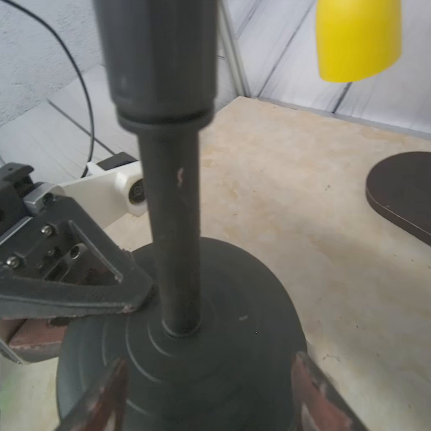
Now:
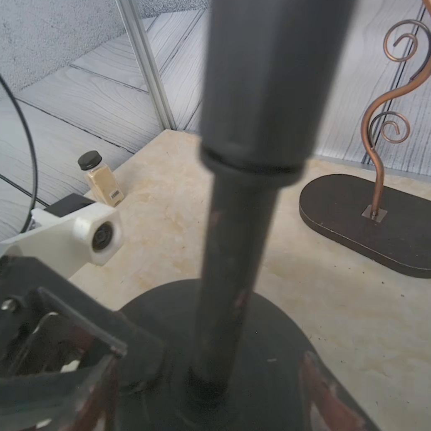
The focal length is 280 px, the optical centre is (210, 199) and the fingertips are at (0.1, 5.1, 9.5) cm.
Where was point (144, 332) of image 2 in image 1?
[140, 269]
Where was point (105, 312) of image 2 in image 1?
[114, 248]
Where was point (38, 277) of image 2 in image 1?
[71, 213]
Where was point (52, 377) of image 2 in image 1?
[64, 286]
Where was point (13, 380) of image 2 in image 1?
[37, 281]
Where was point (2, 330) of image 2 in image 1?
[37, 246]
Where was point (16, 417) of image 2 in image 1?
[35, 307]
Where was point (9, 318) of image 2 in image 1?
[44, 239]
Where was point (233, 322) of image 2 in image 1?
[184, 267]
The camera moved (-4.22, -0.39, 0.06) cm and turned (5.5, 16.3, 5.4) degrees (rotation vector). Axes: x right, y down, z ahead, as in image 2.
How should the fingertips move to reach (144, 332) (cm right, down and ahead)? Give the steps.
Match in image 1: (140, 269)
Lens distortion: small
With the camera's turn undone = (140, 269) rotated by (-5.5, -16.3, -5.4) degrees = (52, 321)
Shift in x = 52 - 144 = -92 px
Pixels from centre = 52 - 210 = -158 px
Depth = (focal length * move right - pixels from centre * move ahead) / shift = (280 * (-4.22) - (-158) * 0.06) / (-92) = (-1181.6 - (-9.48)) / (-92) = -1172.12 / (-92) = 12.7 cm
Right of the camera ≈ -3.0 cm
Down from the camera ≈ 5.6 cm
Offset = (right, down, depth) - fingertips = (-3.0, 5.6, 12.7) - (0.1, 5.1, 9.5) = (-3.1, 0.5, 3.2) cm
If I closed now, would that point be between the fingertips? no
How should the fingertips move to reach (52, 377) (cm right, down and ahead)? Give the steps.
Match in image 1: (64, 286)
Lens distortion: small
With the camera's turn undone = (64, 286) rotated by (-5.5, -16.3, -5.4) degrees = (-55, 363)
Shift in x = -55 - 52 = -107 px
Pixels from centre = -55 - 210 = -265 px
Depth = (focal length * move right - pixels from centre * move ahead) / shift = (280 * (-4.22) - (-265) * 0.06) / (-107) = (-1181.6 - (-15.9)) / (-107) = -1165.7 / (-107) = 10.9 cm
Right of the camera ≈ -6.2 cm
Down from the camera ≈ 6.5 cm
Offset = (right, down, depth) - fingertips = (-6.2, 6.5, 10.9) - (0.1, 5.1, 9.5) = (-6.3, 1.4, 1.4) cm
If I closed now, would that point be between the fingertips? no
